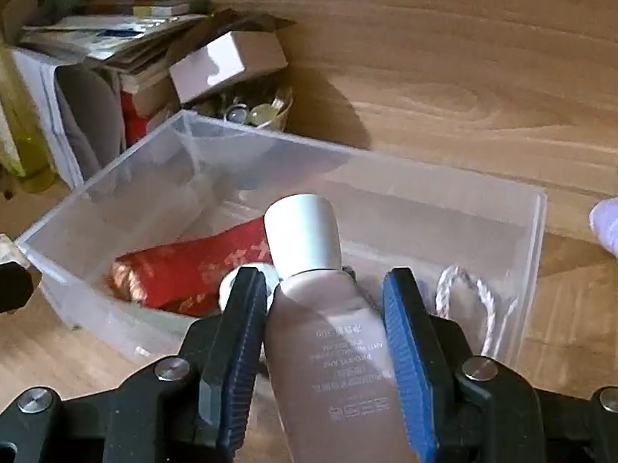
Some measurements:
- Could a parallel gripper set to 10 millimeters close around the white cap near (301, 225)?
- nope
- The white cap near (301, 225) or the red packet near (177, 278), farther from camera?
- Comparing how far the white cap near (301, 225) and the red packet near (177, 278) are from the camera, the farther is the red packet.
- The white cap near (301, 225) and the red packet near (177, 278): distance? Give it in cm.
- Going straight from the white cap near (301, 225) to the red packet near (177, 278) covers 16.8 centimeters.
